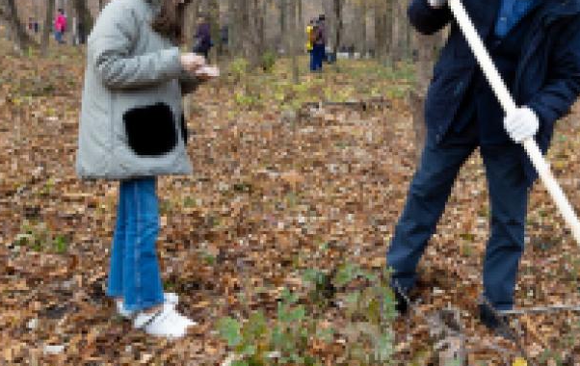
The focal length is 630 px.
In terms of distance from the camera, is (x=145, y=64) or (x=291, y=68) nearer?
(x=145, y=64)

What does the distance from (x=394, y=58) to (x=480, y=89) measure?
834 inches

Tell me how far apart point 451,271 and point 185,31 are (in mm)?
2019

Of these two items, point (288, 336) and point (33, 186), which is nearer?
point (288, 336)

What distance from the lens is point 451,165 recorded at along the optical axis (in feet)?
9.97

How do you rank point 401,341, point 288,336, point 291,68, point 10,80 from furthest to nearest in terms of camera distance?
1. point 291,68
2. point 10,80
3. point 401,341
4. point 288,336

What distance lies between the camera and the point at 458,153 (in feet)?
9.89

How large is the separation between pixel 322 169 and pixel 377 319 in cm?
388

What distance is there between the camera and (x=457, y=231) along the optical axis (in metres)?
4.51

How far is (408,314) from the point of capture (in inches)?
131

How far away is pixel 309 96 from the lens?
10851 mm

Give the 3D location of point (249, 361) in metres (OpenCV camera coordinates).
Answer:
(-0.14, 0.73, 2.86)

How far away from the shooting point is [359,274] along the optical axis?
3.37 meters

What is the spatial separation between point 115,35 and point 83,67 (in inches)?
473

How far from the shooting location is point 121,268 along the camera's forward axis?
11.2 ft

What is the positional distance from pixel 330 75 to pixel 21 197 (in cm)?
1193

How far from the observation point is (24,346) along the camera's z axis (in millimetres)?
3355

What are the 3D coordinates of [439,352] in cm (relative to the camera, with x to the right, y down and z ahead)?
(69, 77, 291)

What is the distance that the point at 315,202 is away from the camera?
17.5 feet

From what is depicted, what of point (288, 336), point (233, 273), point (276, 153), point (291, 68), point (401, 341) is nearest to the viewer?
point (288, 336)

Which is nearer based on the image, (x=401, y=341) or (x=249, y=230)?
(x=401, y=341)

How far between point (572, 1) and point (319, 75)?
1323 cm

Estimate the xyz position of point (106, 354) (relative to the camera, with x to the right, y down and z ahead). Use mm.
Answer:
(-778, 761, 3301)
